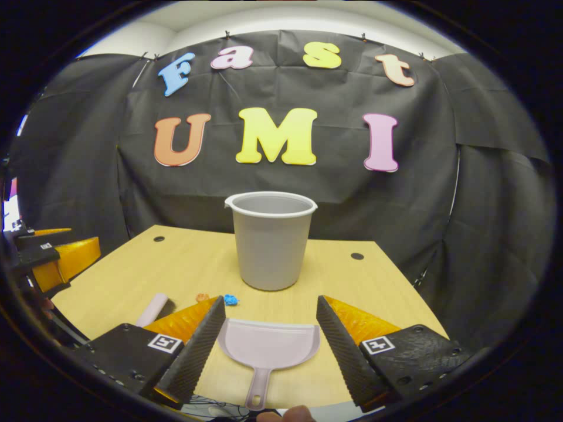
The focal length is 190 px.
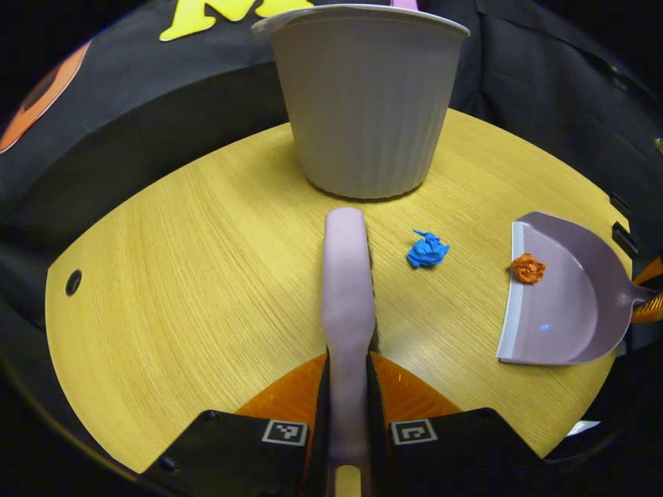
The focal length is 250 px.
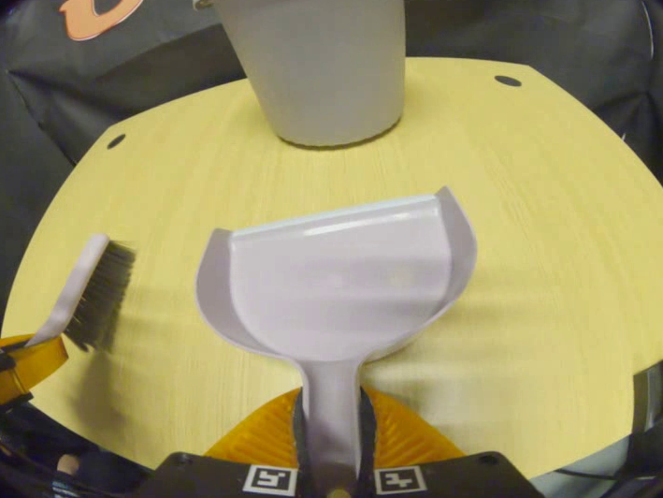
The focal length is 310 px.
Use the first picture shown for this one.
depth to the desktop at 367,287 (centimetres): 47.0
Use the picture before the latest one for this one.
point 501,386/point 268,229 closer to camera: point 501,386
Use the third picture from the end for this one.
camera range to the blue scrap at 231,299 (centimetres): 38.5
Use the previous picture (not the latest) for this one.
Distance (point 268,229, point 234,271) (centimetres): 5.8
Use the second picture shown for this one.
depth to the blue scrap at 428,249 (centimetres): 19.4
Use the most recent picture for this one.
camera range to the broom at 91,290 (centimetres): 25.1
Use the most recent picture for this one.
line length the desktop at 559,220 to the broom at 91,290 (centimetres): 50.4
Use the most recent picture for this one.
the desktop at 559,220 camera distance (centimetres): 23.2
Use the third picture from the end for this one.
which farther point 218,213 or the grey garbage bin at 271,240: point 218,213
